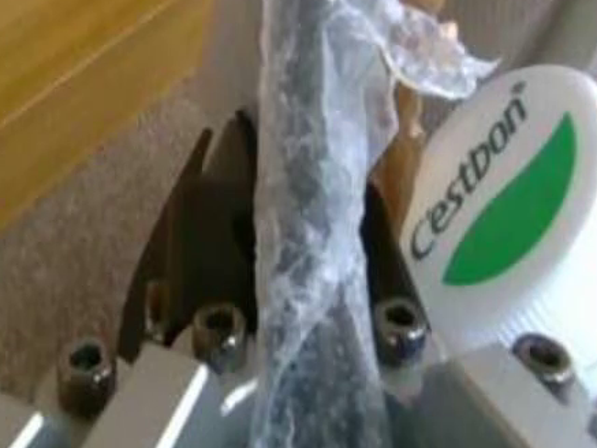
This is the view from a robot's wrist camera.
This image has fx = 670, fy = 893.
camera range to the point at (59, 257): 365 mm.
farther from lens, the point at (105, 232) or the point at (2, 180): The point at (105, 232).
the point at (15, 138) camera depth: 305 mm.
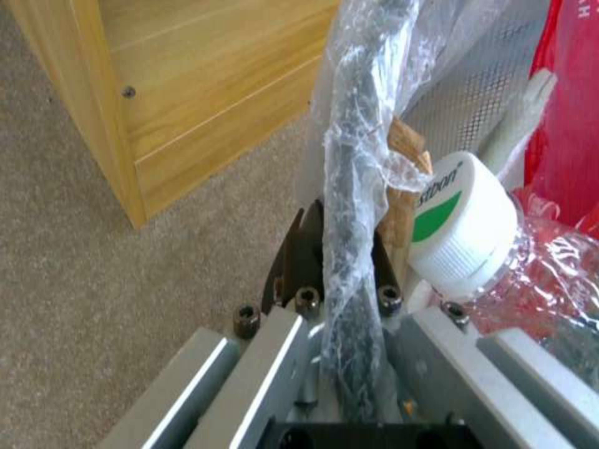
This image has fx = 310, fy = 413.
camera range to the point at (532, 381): 69 mm.
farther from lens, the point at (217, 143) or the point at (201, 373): The point at (217, 143).
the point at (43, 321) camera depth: 303 mm.
